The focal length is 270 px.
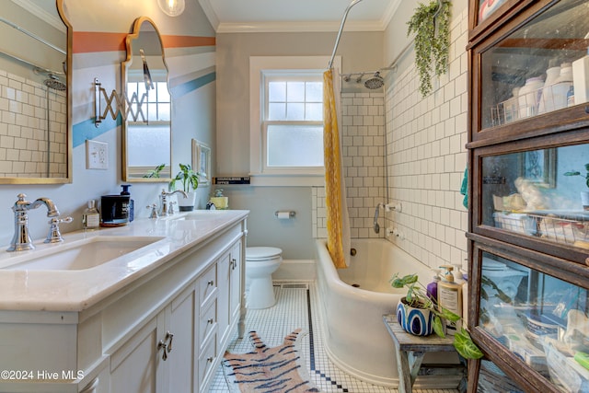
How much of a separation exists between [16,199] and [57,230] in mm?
150

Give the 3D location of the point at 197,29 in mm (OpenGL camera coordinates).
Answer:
(-868, 1490, -2455)

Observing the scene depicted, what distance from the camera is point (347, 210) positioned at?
8.80ft

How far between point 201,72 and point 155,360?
2.44 m

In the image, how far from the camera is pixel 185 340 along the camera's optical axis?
1000mm

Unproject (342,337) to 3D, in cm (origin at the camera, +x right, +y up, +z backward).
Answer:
(28, -83, -162)

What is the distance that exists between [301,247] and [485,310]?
205cm

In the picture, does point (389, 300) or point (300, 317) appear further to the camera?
point (300, 317)

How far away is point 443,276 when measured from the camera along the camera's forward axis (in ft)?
4.53

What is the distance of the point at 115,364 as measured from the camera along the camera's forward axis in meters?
0.62

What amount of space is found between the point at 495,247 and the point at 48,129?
5.38 feet

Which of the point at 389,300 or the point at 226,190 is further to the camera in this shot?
the point at 226,190

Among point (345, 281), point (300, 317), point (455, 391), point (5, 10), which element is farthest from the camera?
point (345, 281)

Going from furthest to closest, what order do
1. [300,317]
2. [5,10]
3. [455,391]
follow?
1. [300,317]
2. [455,391]
3. [5,10]

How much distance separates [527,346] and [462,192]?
2.30 ft

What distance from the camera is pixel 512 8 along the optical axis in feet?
2.81

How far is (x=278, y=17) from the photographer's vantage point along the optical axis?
2803 millimetres

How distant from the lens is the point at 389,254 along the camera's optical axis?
8.55 ft

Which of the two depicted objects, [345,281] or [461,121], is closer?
[461,121]

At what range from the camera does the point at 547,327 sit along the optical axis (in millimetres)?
847

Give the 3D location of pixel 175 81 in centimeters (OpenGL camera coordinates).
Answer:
(-89, 86, -205)

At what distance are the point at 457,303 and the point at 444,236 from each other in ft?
1.79

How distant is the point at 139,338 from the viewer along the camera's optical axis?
71cm
